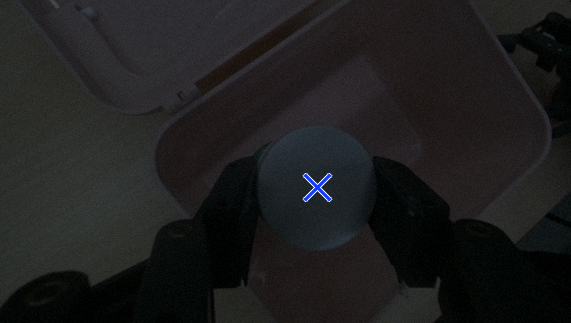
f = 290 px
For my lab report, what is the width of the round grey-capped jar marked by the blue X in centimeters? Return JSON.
{"result_cm": 3.8}

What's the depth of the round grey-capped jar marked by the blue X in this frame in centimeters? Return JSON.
{"result_cm": 9.3}

